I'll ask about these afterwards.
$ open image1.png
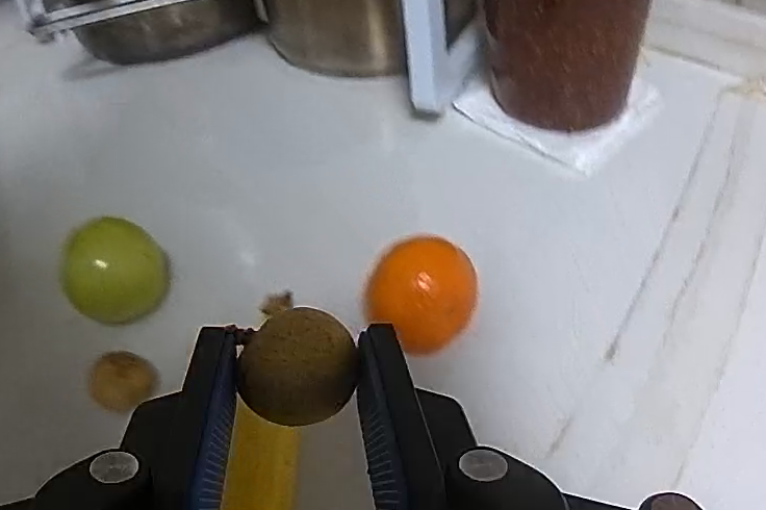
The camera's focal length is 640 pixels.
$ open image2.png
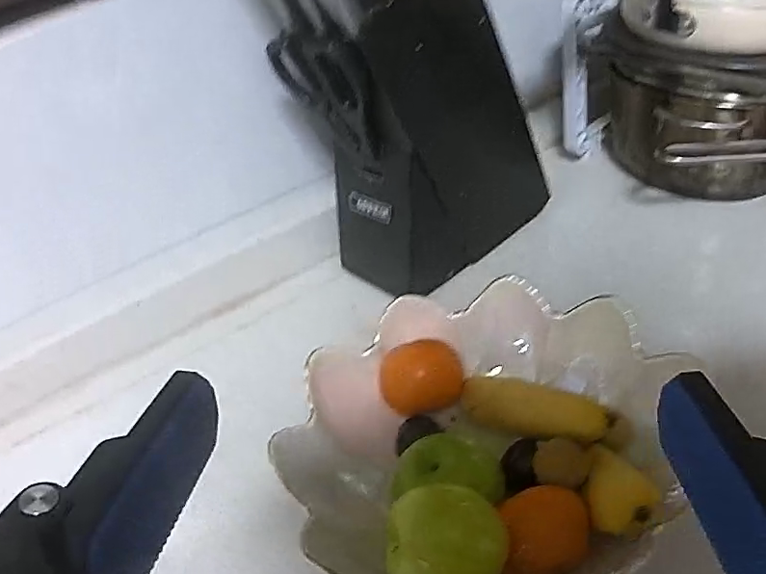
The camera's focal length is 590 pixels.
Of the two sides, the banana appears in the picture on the right.
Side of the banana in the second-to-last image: left.
